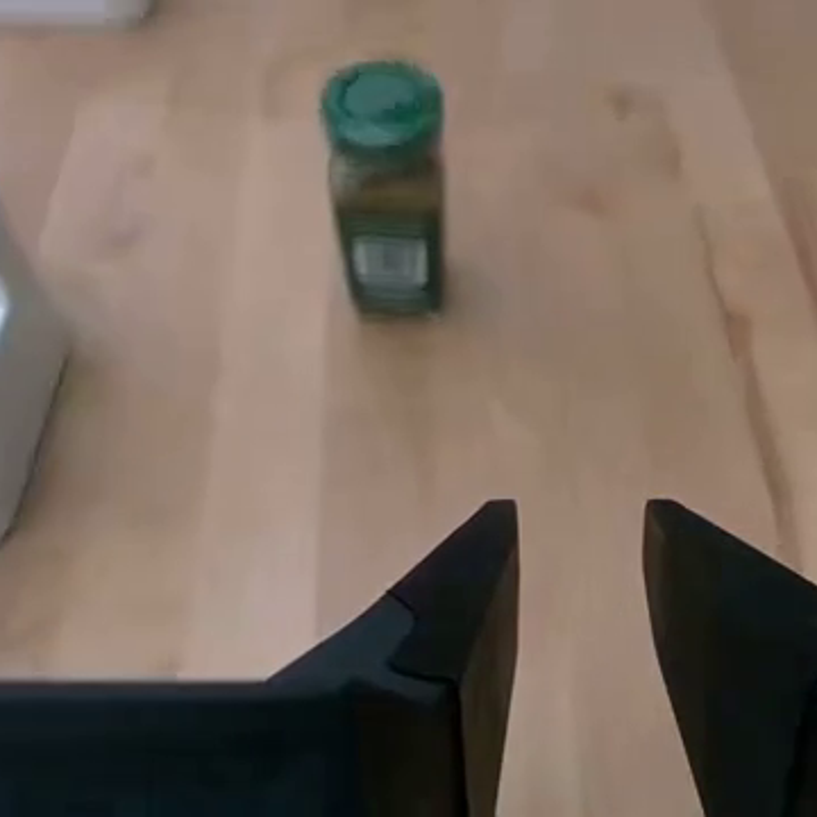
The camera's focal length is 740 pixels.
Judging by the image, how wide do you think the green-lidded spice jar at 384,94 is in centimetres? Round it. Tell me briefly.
The green-lidded spice jar at 384,94 is roughly 4 centimetres across.

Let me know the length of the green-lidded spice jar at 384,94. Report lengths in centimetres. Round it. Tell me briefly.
The longest side of the green-lidded spice jar at 384,94 is approximately 10 centimetres.

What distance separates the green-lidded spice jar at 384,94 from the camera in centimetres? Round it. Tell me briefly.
Along the camera's viewing axis, the green-lidded spice jar at 384,94 is 26 centimetres out.

